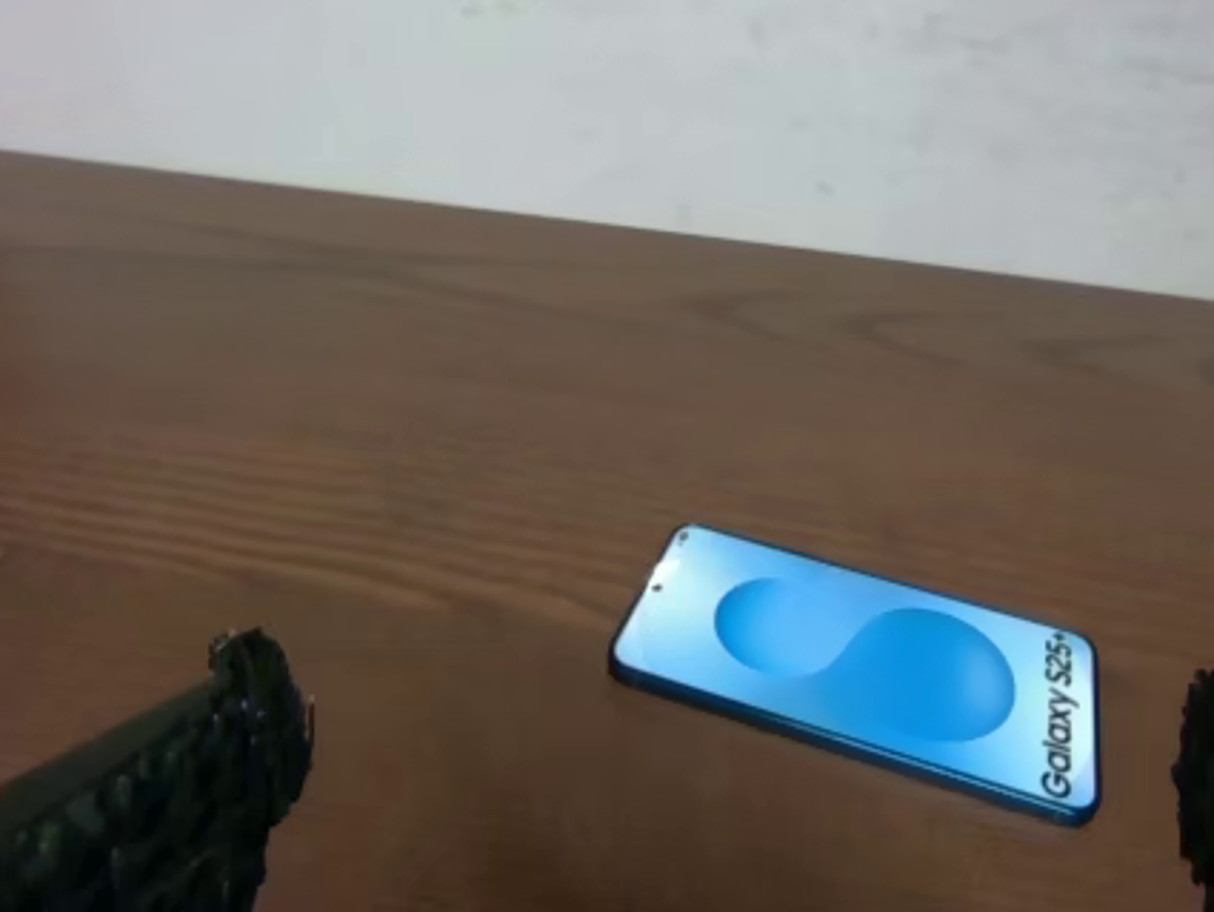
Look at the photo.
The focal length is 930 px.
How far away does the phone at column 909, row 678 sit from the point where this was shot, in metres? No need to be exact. About 0.31 m.
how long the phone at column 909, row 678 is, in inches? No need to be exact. About 6 in.
